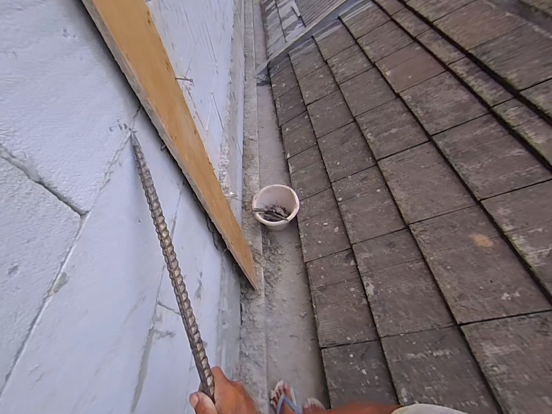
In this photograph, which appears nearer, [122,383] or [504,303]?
[122,383]

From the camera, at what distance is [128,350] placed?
34.7 centimetres

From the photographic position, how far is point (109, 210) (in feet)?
1.11

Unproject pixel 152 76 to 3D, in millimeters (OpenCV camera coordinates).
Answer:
(-236, -251, 454)

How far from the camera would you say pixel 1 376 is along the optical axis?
19.9cm

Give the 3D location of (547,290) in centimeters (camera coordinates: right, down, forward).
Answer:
(83.7, 25.5, 72.9)

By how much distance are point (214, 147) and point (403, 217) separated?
892 mm

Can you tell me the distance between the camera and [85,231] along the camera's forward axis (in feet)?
0.97

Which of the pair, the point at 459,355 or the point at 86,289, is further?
the point at 459,355

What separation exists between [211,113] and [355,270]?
0.96 m

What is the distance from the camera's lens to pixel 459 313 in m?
0.81

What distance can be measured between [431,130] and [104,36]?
1.29 meters

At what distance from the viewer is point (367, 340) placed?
3.126ft

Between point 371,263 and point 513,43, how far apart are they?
126.5 cm

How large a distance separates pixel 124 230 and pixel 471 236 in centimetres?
110.3

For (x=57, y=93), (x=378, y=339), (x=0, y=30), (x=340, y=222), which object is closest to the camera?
(x=0, y=30)

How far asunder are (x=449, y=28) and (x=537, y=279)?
1.42 meters

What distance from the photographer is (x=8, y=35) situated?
0.23m

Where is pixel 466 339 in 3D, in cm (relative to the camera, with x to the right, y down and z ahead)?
(62.4, 43.3, 77.6)

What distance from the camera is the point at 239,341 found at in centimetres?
113.5

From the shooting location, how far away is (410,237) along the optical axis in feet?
3.31

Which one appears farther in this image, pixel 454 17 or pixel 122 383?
pixel 454 17

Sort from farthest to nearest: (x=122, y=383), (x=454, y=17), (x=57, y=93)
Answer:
1. (x=454, y=17)
2. (x=122, y=383)
3. (x=57, y=93)
